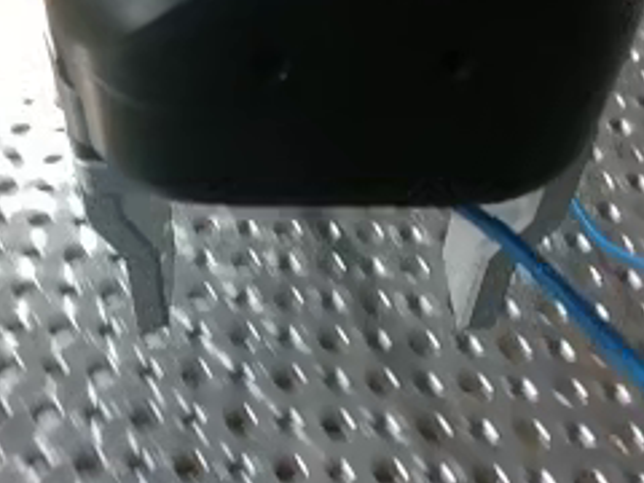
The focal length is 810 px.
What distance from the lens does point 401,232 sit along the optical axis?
0.288 metres

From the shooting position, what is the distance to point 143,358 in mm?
249

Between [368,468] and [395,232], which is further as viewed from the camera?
[395,232]

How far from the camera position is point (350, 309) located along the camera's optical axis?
0.876 feet

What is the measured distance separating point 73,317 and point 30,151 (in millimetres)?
76

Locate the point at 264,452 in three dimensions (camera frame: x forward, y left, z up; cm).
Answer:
(23.5, 1.7, -6.1)

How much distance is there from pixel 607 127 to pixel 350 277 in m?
0.127

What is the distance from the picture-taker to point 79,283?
0.264 meters

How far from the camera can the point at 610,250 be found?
28.9 cm

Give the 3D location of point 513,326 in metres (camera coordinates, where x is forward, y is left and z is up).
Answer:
(0.269, -0.062, -0.027)

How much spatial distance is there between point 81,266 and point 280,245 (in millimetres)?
68

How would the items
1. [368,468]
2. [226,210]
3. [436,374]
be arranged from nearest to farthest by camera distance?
[368,468] < [436,374] < [226,210]

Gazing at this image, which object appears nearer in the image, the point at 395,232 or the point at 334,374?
the point at 334,374

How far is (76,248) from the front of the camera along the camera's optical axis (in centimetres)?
27.2

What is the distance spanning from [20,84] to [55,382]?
5.29 inches

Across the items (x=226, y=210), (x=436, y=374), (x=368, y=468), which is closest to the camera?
(x=368, y=468)

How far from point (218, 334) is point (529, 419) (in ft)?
0.322

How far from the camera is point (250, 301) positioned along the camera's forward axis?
0.871ft

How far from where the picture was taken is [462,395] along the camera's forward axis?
0.826 feet

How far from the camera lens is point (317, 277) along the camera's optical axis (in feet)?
0.896

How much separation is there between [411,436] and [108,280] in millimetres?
110

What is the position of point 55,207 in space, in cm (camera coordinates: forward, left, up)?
(28.2, 9.4, 1.2)

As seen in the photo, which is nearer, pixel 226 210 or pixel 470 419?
pixel 470 419
